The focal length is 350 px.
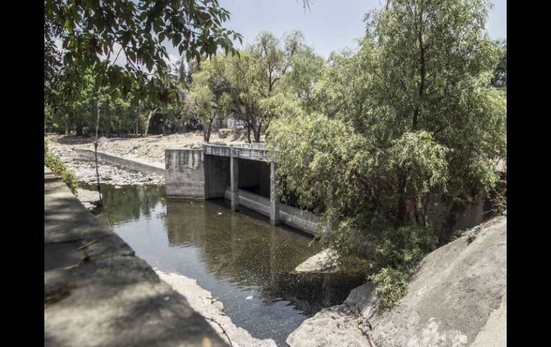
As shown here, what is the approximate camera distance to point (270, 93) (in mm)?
27328

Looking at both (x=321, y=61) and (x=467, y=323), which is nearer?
(x=467, y=323)

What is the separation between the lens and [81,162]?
45.9 m

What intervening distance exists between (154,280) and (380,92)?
35.3 ft

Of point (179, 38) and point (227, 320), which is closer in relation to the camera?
point (179, 38)

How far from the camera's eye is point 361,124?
11.6 meters

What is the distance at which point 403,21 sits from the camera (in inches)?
409

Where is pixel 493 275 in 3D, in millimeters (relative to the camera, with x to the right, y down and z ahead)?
(4761, 2236, 7637)

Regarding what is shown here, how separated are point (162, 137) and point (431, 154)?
171 feet

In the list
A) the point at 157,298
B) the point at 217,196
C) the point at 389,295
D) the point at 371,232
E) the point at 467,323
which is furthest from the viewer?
the point at 217,196

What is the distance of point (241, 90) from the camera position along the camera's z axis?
2902 centimetres

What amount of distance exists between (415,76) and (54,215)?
1033 cm

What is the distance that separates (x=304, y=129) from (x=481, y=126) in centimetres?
531

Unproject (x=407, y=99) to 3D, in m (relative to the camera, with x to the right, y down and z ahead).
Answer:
(3.95, -2.20, 10.45)

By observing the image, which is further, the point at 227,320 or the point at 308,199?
the point at 308,199

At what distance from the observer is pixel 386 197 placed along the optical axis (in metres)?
11.3

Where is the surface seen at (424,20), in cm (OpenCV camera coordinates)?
(439, -451, 1029)

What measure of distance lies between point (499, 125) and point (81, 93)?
10554 mm

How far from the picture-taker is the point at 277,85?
28.3 meters

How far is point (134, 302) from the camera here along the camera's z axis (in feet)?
4.23

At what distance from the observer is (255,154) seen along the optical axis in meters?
22.0

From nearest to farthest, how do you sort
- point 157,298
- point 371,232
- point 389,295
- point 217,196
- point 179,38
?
point 157,298
point 179,38
point 389,295
point 371,232
point 217,196

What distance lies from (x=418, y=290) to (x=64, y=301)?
362 inches
